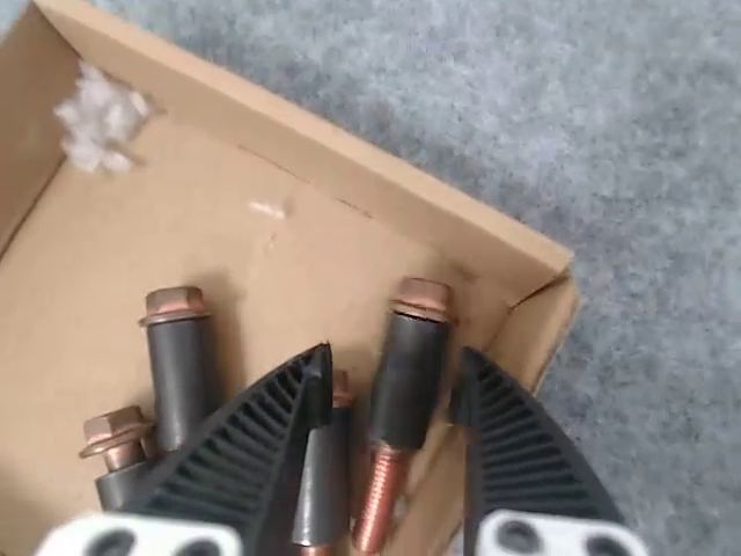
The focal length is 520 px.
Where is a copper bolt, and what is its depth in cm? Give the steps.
Location: (114, 434)
Opposite edges: (107, 414), (124, 467)
Apparent span = √((124 - 107)² + (467 - 414)²) = 56 px
True span ≈ 1.5 cm
Depth = focal length × true span / apparent span = 520 × 1.5 / 56 = 13.9 cm
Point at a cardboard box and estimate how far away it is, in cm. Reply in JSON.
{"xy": [90, 240], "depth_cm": 17.0}
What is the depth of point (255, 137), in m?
0.151
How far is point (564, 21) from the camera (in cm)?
17.7
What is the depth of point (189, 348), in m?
0.147
